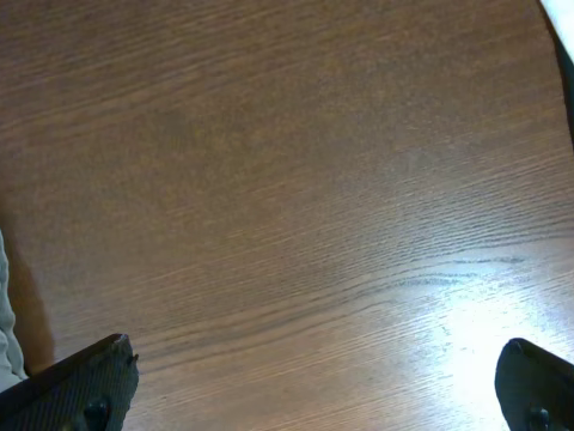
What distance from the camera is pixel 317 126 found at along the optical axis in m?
0.244

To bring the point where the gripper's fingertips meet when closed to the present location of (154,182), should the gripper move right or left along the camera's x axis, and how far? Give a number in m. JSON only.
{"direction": "left", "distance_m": 0.090}

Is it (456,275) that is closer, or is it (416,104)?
(416,104)

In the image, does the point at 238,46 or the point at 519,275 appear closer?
the point at 238,46

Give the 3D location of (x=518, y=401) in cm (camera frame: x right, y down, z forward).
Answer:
(5.1, 4.1, 8.2)

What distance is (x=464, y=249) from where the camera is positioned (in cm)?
26.1

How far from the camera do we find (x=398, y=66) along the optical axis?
235 mm

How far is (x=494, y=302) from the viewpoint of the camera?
270 millimetres

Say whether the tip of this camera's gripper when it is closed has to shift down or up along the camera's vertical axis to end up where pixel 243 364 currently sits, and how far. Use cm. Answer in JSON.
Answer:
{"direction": "down", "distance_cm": 7.2}

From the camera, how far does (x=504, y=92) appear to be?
9.38 inches

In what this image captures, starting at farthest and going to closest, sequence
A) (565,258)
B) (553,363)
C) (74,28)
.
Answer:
(565,258) > (74,28) > (553,363)

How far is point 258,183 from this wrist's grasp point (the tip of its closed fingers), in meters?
0.168

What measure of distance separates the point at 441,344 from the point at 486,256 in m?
0.072

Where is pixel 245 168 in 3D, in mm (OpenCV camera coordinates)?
(-26, -30, 250)

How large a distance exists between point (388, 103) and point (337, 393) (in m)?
0.210

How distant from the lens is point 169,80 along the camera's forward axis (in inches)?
9.38

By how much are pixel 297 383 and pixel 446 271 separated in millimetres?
136

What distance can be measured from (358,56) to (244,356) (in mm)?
215

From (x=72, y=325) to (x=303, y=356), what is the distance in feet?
0.524

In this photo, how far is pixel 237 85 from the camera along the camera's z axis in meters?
0.239

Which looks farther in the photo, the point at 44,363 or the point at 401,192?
the point at 44,363

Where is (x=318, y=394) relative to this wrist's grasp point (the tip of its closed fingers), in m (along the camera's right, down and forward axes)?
(0.017, 0.098, 0.192)

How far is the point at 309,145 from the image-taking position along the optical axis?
0.246 m

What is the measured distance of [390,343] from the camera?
0.277 m

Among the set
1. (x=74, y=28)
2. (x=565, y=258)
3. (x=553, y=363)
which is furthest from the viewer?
(x=565, y=258)

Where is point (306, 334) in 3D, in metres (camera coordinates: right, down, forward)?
(0.015, 0.084, 0.275)

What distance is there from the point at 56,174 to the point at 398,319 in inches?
9.66
